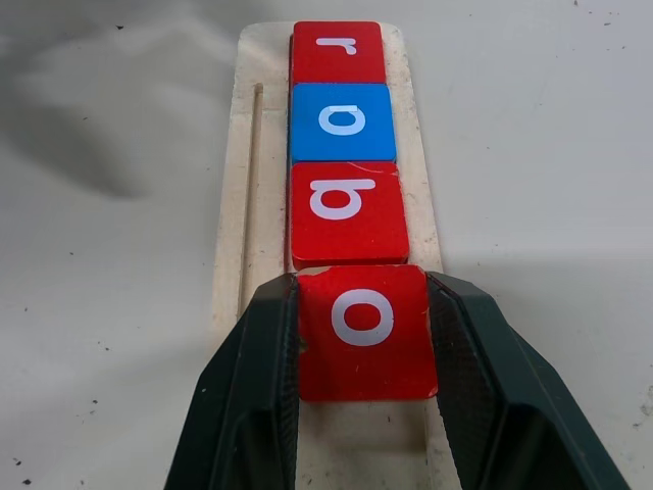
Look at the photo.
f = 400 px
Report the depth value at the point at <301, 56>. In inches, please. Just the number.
5.4

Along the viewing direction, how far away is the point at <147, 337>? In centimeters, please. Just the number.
10.3

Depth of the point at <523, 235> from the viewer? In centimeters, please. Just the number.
11.6

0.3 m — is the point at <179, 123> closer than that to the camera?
Yes.

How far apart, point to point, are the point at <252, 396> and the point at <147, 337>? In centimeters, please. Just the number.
5.5

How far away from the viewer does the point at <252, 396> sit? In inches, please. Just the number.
2.4

